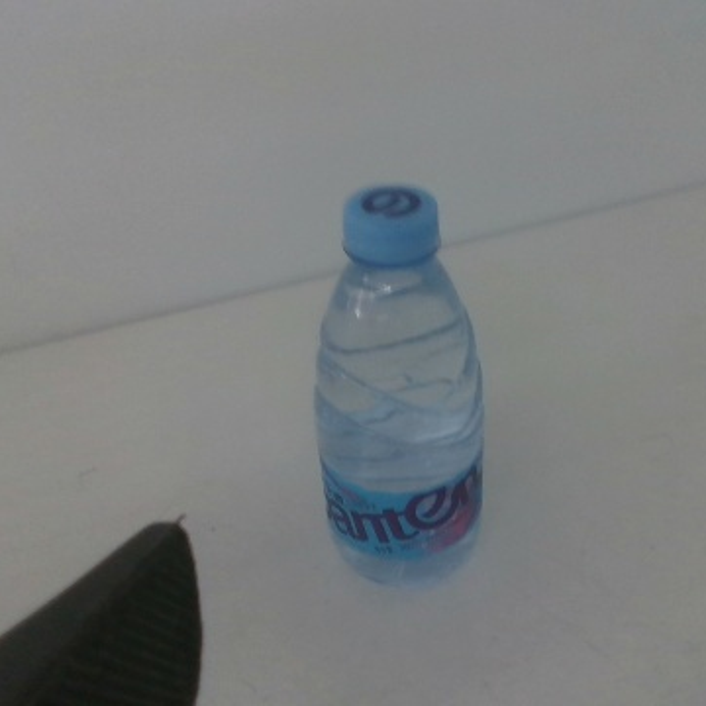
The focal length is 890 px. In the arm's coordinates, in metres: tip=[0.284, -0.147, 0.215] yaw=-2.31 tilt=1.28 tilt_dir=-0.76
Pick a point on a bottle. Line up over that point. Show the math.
Bottle: at (397, 401)
Where the gripper would land: below the picture
Offset right in the picture ≈ -0.012 m
Offset up in the picture ≈ 0.162 m
Picture right, in the arm's axes = (cos(yaw), sin(yaw)) = (cos(-2.31), sin(-2.31)) = (-0.674, -0.739)
Picture up, in the arm's axes = (-sin(yaw), cos(yaw)) = (0.739, -0.674)
Move = offset right × picture right + offset up × picture up = -0.012 × (-0.674, -0.739) + 0.162 × (0.739, -0.674) = (0.128, -0.100) m
New position = tip + move = (0.284, -0.147) + (0.128, -0.100) = (0.412, -0.247) m
Distance to move = √(0.128² + (-0.100)²) = 0.162 m
Lined up before moving (within 0.02 m)? 0.162 ≥ 0.02, so no
